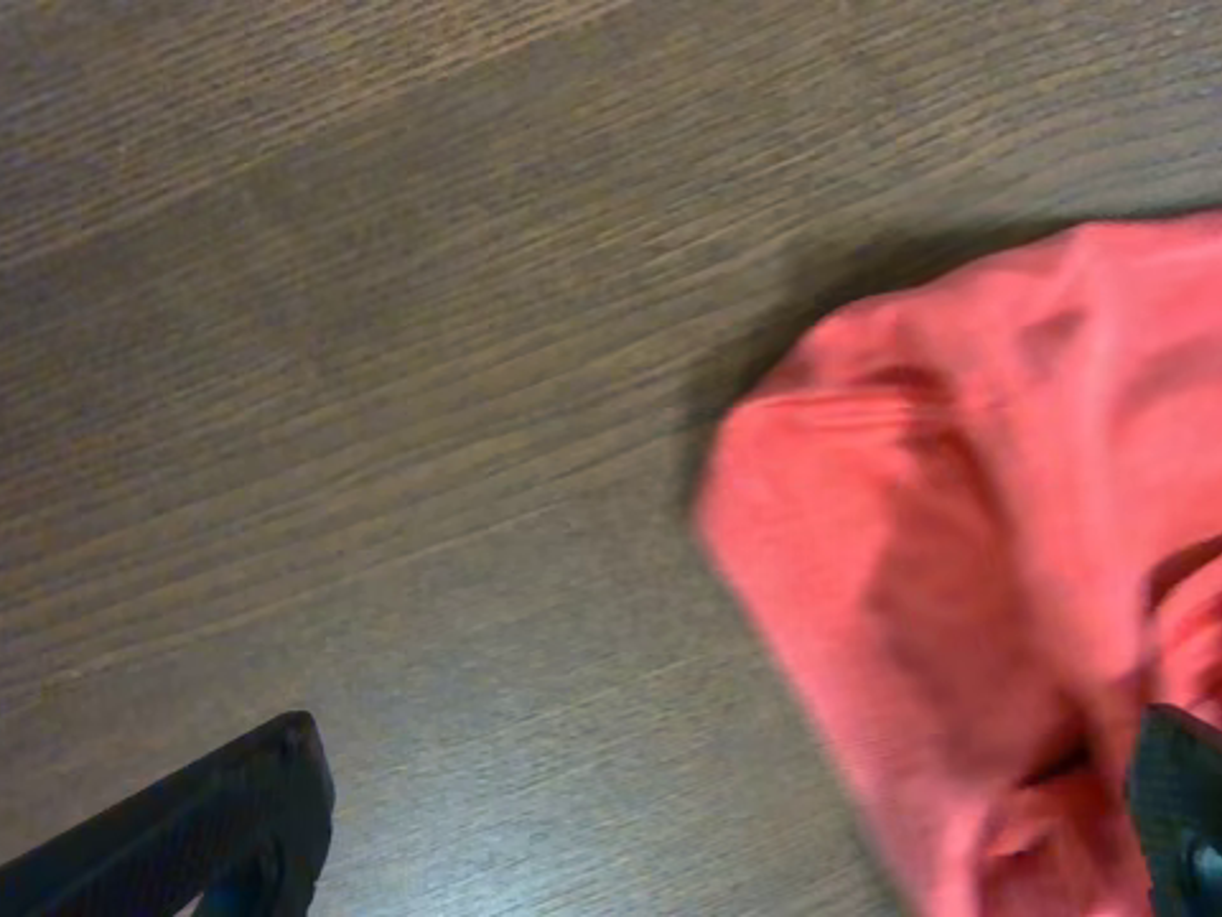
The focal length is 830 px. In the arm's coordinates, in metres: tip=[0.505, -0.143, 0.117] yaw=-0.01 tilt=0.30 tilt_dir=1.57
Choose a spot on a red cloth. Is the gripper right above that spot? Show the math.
Red cloth: at (1131, 472)
Spot straight below the gripper: (731, 528)
Gap right in the image ~ 0.096 m
Gap up in the image ~ 0.016 m
Image right, in the arm's axes = (cos(yaw), sin(yaw)) = (cos(-0.01), sin(-0.01)) = (1.000, -0.010)
Image up, in the arm's axes = (-sin(yaw), cos(yaw)) = (0.010, 1.000)
Move = gap right * image right + gap up * image up = 0.096 * (1.000, -0.010) + 0.016 * (0.010, 1.000) = (0.096, 0.015) m
Target = tip + move = (0.505, -0.143) + (0.096, 0.015) = (0.601, -0.128) m
Distance to move = sqrt(0.096**2 + 0.015**2) = 0.097 m
Lined up (within 0.02 m)? 0.097 >= 0.02, so no
